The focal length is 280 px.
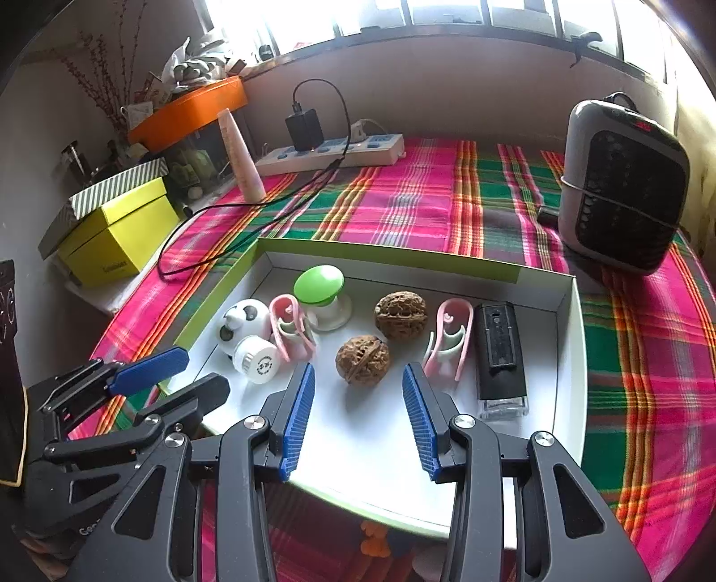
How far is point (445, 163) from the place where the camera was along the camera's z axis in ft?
1.070

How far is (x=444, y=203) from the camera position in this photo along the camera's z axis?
0.260 metres

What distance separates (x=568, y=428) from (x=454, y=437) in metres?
0.075

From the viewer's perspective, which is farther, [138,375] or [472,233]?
[472,233]

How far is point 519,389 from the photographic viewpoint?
111 mm

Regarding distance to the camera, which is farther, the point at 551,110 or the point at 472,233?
the point at 551,110

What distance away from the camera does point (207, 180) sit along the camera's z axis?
46.5cm

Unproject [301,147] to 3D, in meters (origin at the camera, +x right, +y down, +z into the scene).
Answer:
(-0.089, -0.253, 0.400)

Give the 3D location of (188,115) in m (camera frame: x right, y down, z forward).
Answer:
(-0.299, -0.330, 0.341)

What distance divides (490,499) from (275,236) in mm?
292

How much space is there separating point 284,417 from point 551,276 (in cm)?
15.9

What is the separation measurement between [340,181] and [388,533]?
1.194 ft

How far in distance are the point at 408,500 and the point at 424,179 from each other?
1.043 ft

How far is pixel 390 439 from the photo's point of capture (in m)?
0.131

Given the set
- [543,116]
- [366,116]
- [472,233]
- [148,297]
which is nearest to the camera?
[472,233]

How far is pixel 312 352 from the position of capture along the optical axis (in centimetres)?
17.7

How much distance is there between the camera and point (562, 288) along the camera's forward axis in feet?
0.448

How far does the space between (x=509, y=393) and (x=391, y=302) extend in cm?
8.0

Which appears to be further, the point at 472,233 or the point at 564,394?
the point at 472,233

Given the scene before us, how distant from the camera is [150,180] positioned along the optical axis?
1.147 ft

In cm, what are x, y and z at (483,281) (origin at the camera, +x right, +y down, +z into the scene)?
(8.1, -1.2, 16.2)

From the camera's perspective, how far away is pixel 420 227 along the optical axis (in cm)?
24.0

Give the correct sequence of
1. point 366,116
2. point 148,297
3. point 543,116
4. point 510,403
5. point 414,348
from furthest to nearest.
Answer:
point 366,116, point 543,116, point 148,297, point 414,348, point 510,403
